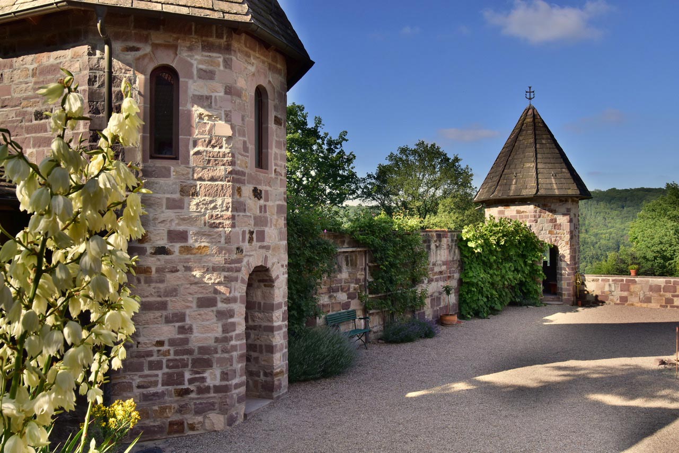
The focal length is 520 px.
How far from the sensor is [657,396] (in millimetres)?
7598

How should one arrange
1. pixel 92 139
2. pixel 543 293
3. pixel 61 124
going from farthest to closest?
pixel 543 293
pixel 92 139
pixel 61 124

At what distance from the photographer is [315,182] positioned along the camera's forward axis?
3017 centimetres

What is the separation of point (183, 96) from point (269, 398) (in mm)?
4394

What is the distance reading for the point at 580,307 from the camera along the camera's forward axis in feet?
56.5

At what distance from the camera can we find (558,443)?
592cm

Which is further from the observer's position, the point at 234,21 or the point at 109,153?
the point at 234,21

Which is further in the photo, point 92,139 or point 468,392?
point 468,392

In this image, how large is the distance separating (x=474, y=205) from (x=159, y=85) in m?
32.3

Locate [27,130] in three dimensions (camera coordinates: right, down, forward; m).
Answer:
(-3.87, -1.20, 6.40)

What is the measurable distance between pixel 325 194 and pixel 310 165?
223 cm

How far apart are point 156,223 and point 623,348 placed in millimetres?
9791

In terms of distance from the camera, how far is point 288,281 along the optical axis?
904 centimetres

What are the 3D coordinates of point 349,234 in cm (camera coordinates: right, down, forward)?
(20, 17, 1105)

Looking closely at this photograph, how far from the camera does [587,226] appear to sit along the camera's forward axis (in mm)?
43875

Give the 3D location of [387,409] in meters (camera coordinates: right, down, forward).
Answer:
(0.66, 2.53, 7.16)

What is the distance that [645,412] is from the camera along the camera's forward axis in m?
6.89

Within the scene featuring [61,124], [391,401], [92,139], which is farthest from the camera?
[391,401]

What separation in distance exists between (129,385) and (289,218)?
392 cm

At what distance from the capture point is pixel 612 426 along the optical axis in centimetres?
641

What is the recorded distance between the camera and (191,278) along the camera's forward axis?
6336mm

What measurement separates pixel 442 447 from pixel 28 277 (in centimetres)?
517

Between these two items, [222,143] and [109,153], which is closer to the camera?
[109,153]
